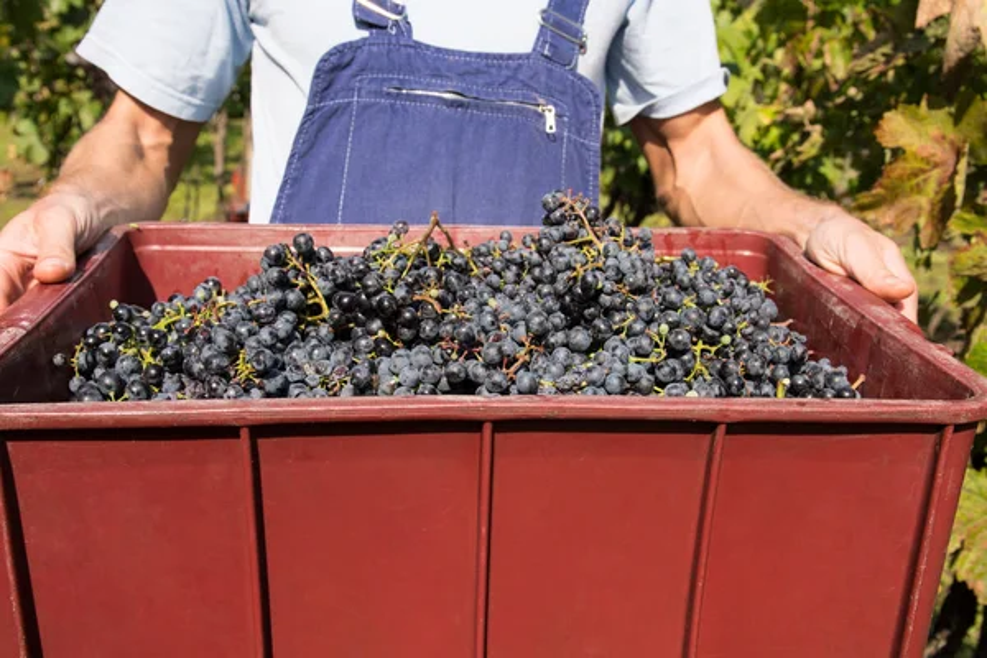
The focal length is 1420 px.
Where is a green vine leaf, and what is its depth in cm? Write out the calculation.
Location: (917, 173)
Endpoints: (907, 231), (928, 109)
Apparent size = √((928 − 907)² + (231 − 109)²) = 124 px
True size ≈ 11.6 cm
Distance = focal length × true size / apparent size = 1420 × 11.6 / 124 = 132.8 cm
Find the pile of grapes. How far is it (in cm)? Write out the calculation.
Location: (463, 324)
Endpoints: (55, 357), (844, 370)
Apparent size = √((844 − 55)² + (370 − 357)²) = 789 px
True size ≈ 50.5 cm
Distance = focal length × true size / apparent size = 1420 × 50.5 / 789 = 90.9 cm
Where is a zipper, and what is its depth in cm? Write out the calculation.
Location: (459, 96)
Endpoints: (387, 88), (555, 115)
Apparent size = √((555 − 387)² + (115 − 88)²) = 170 px
True size ≈ 14.2 cm
Distance = focal length × true size / apparent size = 1420 × 14.2 / 170 = 118.6 cm
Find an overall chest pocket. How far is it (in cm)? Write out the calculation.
Location: (453, 152)
Endpoints: (346, 155), (579, 158)
Apparent size = √((579 − 346)² + (158 − 155)²) = 233 px
True size ≈ 19.1 cm
Distance = focal length × true size / apparent size = 1420 × 19.1 / 233 = 116.4 cm
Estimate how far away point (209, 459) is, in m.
0.789
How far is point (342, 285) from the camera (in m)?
0.917
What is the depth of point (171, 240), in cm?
108.5
